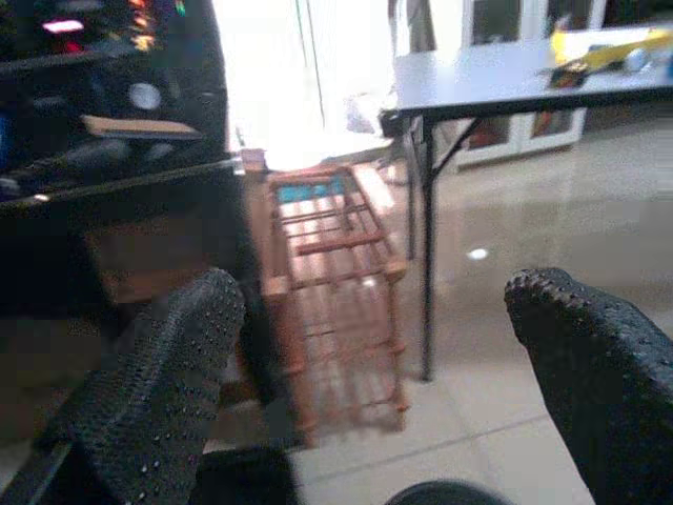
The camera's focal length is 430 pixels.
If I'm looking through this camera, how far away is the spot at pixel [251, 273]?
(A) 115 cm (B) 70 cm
(B)
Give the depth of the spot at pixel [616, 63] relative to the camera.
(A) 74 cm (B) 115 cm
(A)
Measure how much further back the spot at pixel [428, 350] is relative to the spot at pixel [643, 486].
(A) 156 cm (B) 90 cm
(B)
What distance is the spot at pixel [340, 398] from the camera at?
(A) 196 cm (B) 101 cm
(B)
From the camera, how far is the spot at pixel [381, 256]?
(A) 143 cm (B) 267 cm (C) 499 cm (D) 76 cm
(D)
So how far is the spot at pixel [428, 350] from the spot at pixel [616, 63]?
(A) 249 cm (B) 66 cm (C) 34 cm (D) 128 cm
(B)
